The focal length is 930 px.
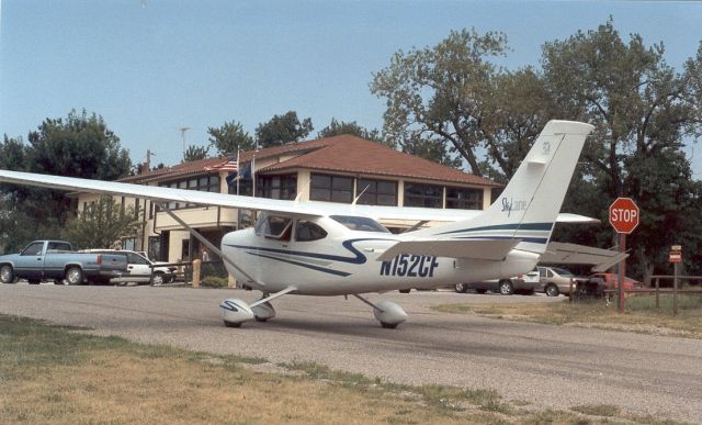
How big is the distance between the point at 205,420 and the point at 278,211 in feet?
31.1

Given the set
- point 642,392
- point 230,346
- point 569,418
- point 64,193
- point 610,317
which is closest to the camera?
point 569,418

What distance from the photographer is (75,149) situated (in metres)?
59.1

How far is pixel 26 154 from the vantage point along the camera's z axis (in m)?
60.0

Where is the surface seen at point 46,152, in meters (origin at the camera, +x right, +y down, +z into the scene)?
(-19.00, -3.77, 58.34)

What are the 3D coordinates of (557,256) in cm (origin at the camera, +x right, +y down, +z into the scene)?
(384, 81, 1734)

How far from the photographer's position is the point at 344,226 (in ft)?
53.6

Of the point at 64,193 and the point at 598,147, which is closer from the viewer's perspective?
the point at 598,147

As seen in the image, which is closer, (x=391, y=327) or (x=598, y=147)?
(x=391, y=327)

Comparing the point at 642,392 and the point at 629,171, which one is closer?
the point at 642,392

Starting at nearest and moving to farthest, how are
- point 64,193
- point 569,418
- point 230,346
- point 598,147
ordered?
point 569,418, point 230,346, point 598,147, point 64,193

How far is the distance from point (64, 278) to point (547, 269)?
68.8 ft

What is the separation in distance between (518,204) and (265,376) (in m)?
6.76

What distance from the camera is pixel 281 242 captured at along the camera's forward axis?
1705 centimetres

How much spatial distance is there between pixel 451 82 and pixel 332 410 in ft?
200

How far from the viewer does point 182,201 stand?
16.1 meters

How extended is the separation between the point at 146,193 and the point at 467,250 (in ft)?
18.5

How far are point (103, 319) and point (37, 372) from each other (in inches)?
302

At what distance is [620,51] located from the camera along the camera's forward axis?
55.8 metres

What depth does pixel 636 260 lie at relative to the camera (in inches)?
2186

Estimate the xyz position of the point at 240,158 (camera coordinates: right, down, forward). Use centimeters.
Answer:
(-622, -303, 5275)

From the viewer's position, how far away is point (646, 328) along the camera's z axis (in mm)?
19109

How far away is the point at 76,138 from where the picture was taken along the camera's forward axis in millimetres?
59000
